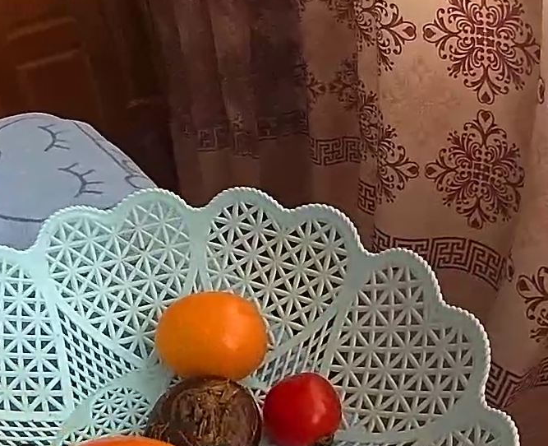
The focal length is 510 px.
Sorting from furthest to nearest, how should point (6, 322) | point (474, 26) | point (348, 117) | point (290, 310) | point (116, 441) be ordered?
point (348, 117), point (474, 26), point (290, 310), point (6, 322), point (116, 441)

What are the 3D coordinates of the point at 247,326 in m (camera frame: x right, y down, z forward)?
(-0.010, 0.039, 0.190)

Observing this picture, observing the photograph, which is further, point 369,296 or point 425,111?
point 425,111

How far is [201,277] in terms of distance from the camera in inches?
8.92

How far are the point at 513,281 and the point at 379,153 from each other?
236mm

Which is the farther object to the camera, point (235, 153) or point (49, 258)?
point (235, 153)

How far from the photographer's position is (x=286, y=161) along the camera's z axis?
3.089 ft

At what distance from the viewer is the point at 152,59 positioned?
120.9 cm

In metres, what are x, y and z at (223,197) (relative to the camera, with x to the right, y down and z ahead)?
(-0.022, -0.012, 0.227)

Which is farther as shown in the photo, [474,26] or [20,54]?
[20,54]

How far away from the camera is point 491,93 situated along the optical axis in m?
0.523

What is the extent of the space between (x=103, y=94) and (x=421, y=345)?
1.189 metres

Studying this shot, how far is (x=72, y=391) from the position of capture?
0.626 ft

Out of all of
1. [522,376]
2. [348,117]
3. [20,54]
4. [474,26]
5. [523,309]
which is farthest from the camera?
[20,54]

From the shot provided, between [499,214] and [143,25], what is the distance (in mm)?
943

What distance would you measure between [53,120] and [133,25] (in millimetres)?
805

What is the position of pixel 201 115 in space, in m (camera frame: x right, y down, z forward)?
(-0.125, -0.200, 0.923)

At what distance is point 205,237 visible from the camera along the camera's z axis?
22.9cm

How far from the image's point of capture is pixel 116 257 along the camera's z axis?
0.221 metres

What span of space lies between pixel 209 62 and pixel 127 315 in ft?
2.347

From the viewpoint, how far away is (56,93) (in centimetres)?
115.8

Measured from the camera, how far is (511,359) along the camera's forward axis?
43.7 centimetres
